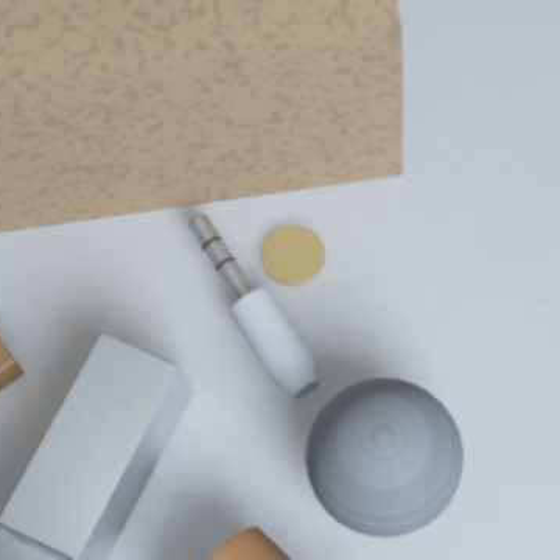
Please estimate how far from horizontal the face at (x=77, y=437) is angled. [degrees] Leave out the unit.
0
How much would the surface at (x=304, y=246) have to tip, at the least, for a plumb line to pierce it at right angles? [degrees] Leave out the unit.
0
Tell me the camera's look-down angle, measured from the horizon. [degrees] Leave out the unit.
68
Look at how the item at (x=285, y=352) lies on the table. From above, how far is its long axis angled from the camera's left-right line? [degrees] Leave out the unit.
59
